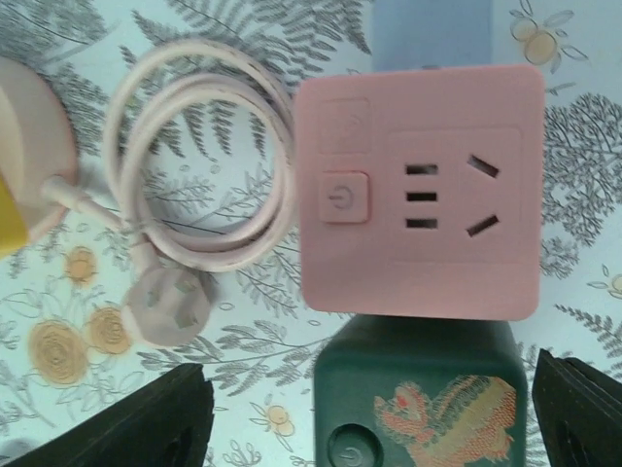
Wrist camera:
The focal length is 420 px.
> Nudging the pink socket cube at (421, 140) so it sits nearer the image's vertical centre line means moving it which way, left or right?
left
> From the point of view of a person staring straight into this camera, is the pink socket cube at (421, 140) toward their right or left?
left
> Measured horizontally, which side edge of the photo is a shorter distance from the dark green socket cube at (421, 389): left or right?
right
